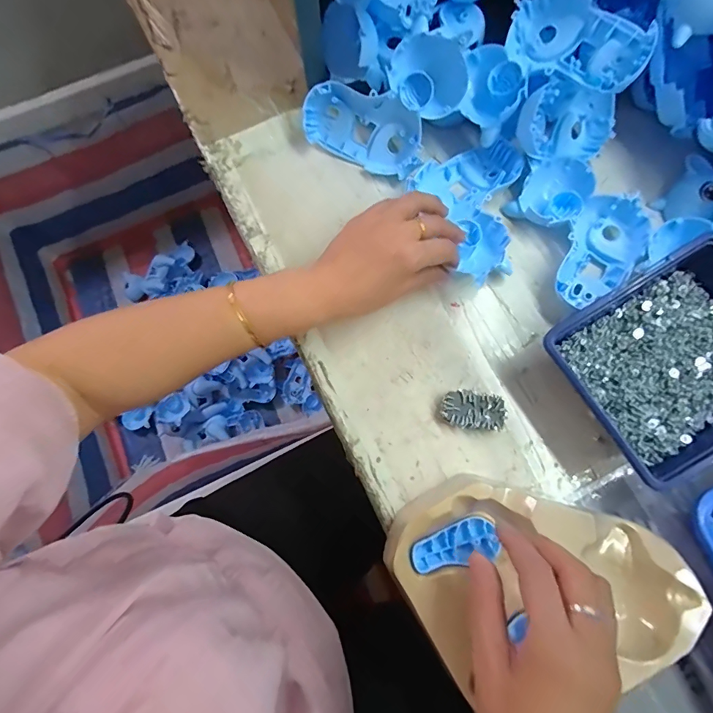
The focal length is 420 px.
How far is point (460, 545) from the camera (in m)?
0.315
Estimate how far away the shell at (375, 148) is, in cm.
41.1
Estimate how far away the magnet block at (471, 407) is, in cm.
36.4
